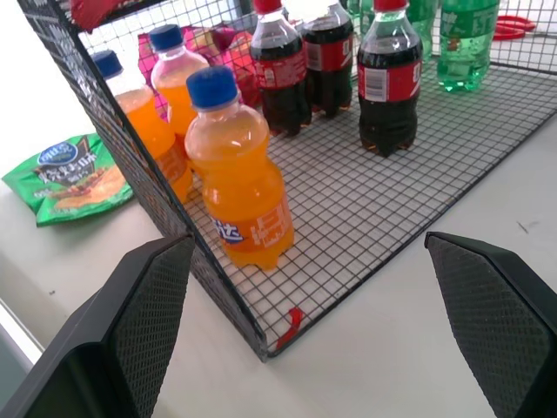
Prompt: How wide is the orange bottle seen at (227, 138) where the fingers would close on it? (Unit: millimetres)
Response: 51mm

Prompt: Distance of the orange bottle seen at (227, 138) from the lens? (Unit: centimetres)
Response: 23.1cm

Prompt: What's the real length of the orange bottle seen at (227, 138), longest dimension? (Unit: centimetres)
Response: 16.1cm

